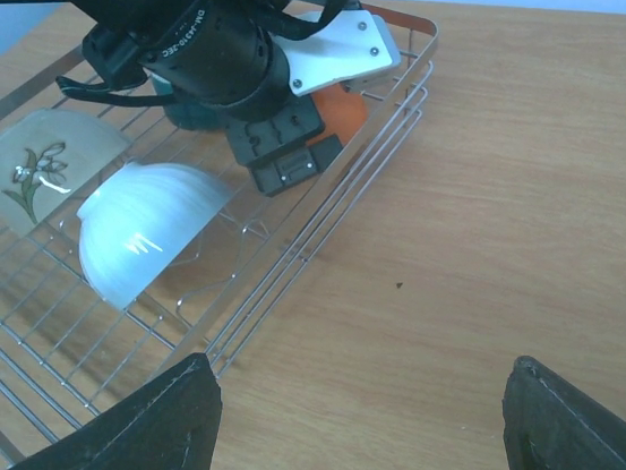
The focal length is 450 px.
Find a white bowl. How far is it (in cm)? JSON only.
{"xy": [144, 214], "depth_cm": 27.7}
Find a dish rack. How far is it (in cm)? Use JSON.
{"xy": [76, 355], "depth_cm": 36.1}
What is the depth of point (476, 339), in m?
0.329
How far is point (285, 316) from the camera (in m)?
0.358
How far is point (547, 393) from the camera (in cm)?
7.3
